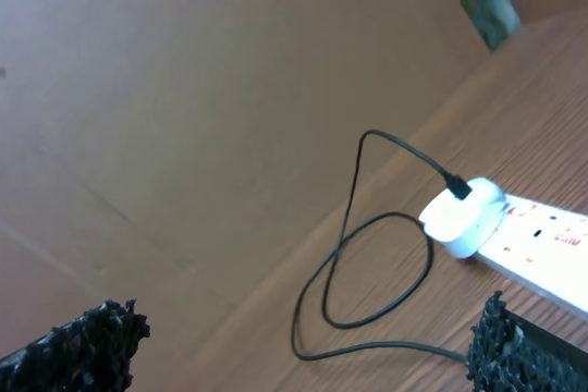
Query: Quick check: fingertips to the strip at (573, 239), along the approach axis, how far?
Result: 5.4 inches
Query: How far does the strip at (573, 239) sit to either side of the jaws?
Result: Right by 7.2 inches
